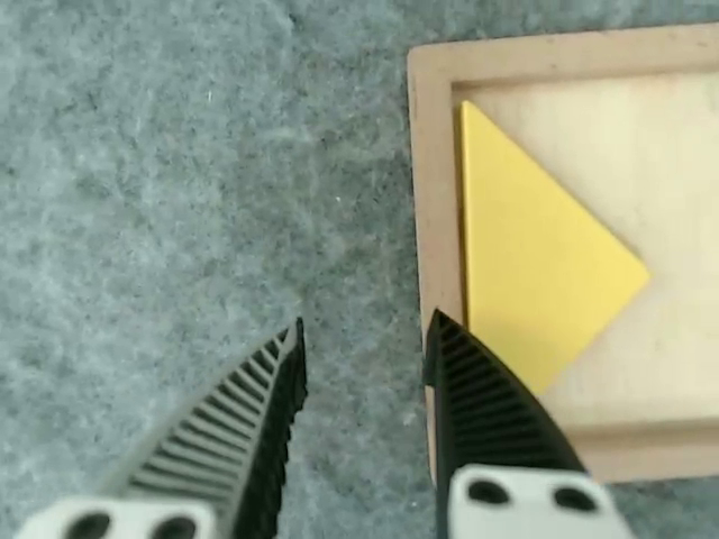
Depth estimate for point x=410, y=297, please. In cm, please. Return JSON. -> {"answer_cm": 14.6}
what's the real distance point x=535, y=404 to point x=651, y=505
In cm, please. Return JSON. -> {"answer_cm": 9.1}
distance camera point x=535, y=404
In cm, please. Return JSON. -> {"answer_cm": 9.6}
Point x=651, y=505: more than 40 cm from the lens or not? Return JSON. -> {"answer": false}
